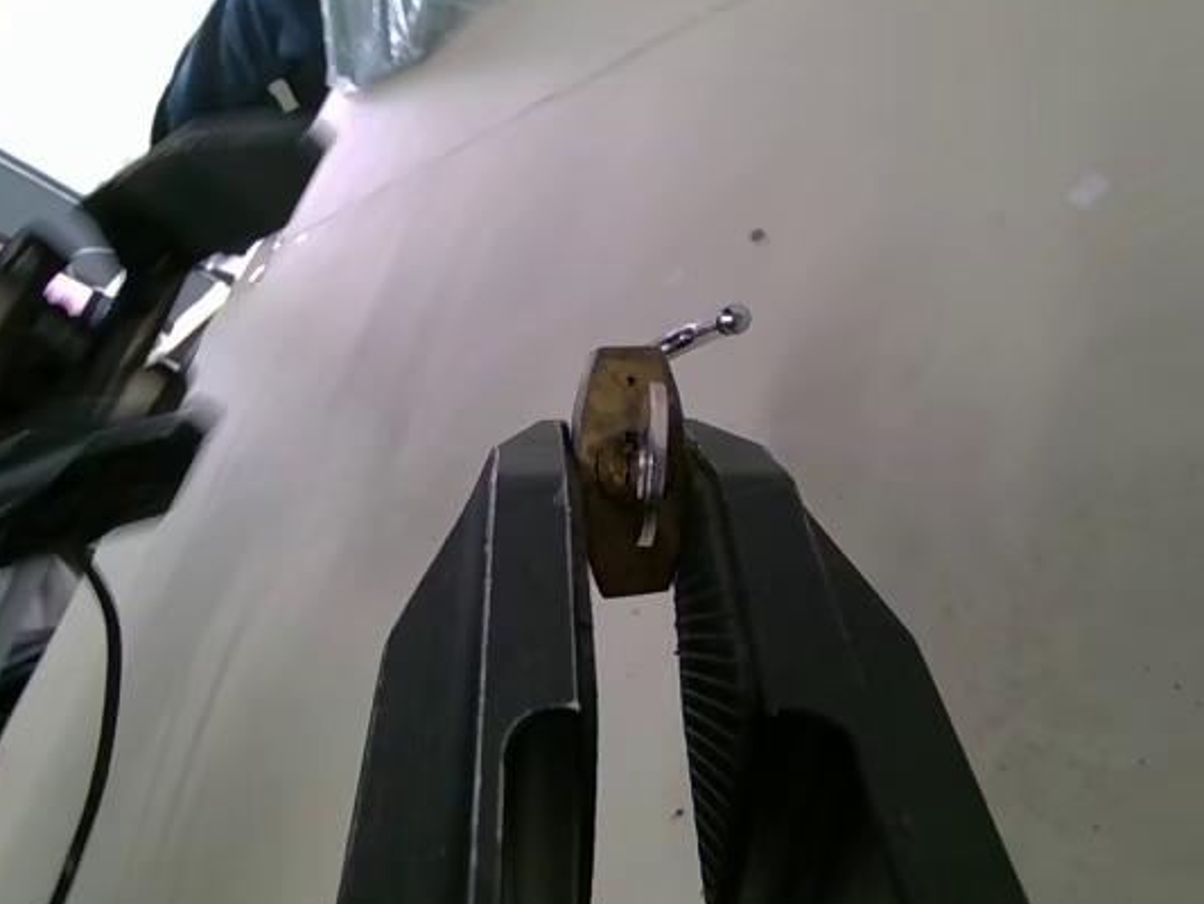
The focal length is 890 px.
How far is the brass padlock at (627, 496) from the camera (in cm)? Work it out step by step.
True size ≈ 2.7 cm
Endpoints: (627, 346), (627, 595)
Size in pixels = 595 - 346 = 249 px
Depth = focal length · true size / size in pixels = 890 · 2.7 / 249 = 9.7 cm
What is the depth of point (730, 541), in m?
0.073
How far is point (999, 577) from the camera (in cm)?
12.2
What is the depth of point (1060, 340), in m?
0.130
